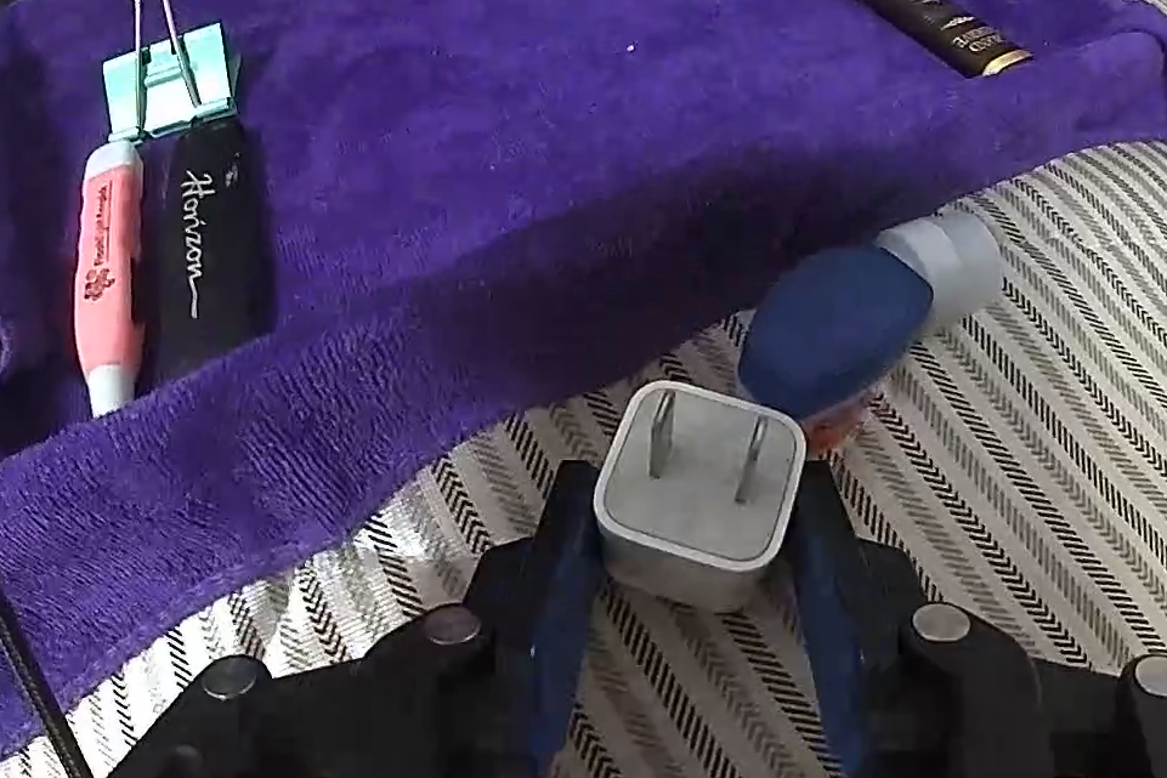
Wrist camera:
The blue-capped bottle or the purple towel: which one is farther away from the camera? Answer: purple towel
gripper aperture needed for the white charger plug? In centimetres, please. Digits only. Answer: 2.8
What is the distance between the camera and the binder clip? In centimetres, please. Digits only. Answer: 16.7
